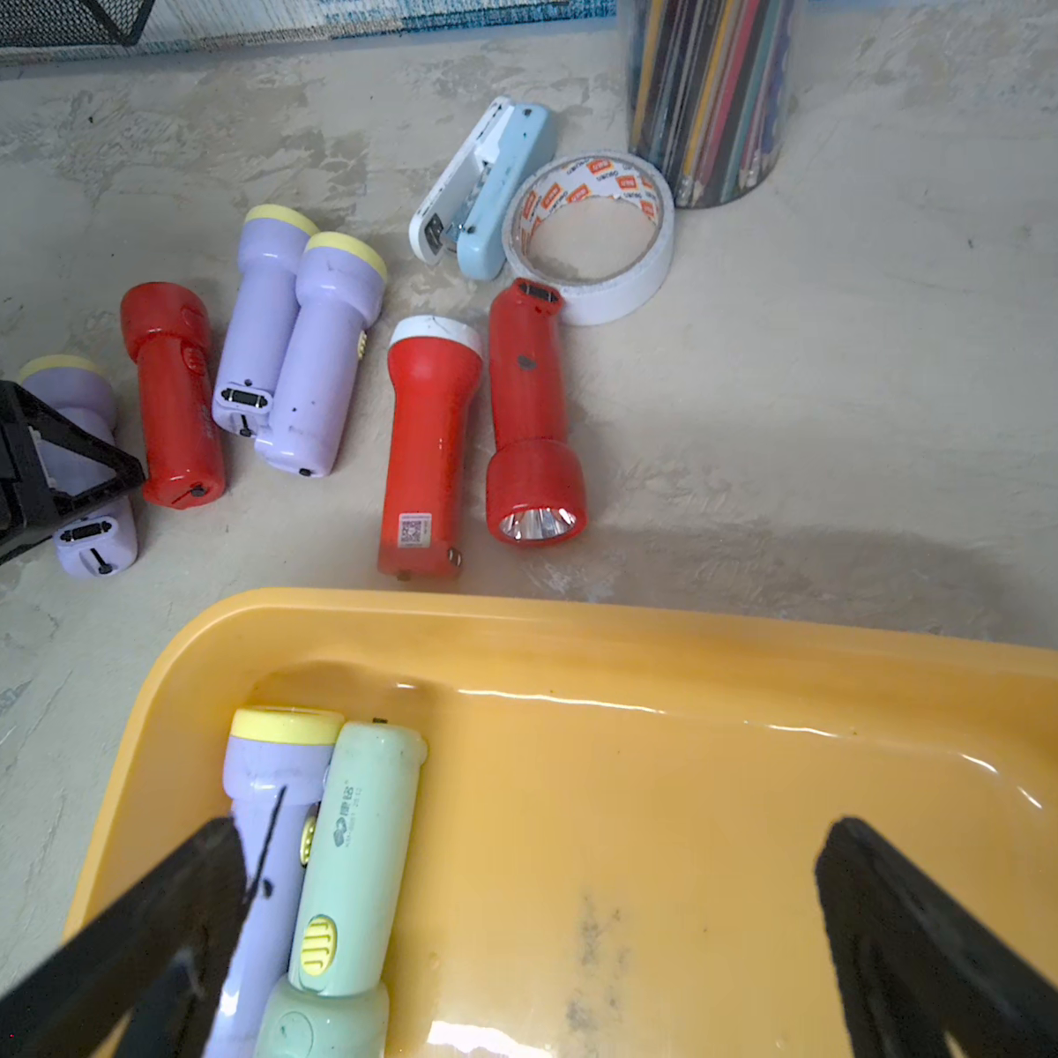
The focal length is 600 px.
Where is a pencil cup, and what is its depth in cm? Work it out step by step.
Pixel: (710, 101)
Edges: (628, 104), (784, 104)
Span in pixels = 784 − 628 = 156 px
Physical span ≈ 7.7 cm
Depth = focal length × physical span ÷ span in pixels = 600 × 7.7 ÷ 156 = 29.6 cm
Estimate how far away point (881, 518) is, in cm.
26.2
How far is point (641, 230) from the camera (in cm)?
33.6
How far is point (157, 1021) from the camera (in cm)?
8.0
